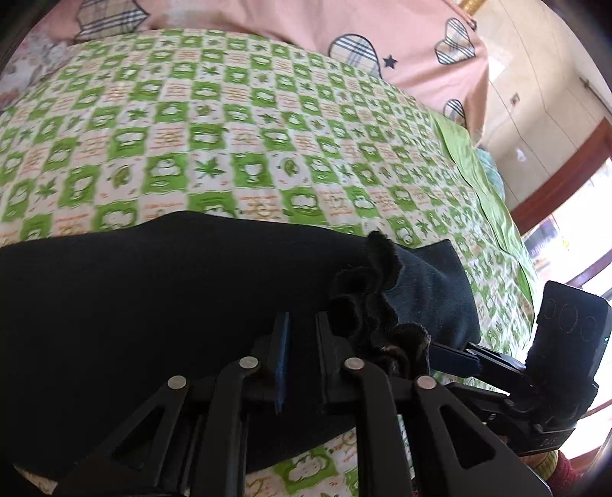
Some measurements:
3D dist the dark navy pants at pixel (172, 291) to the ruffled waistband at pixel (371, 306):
11.0 cm
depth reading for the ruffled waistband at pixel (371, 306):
13.1 cm
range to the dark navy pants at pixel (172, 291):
10.9 cm
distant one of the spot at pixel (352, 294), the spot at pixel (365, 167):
The spot at pixel (365, 167)
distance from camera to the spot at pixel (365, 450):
4.3 cm
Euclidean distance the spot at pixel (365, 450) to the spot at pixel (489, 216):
61.2 cm
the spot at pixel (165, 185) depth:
16.1 cm
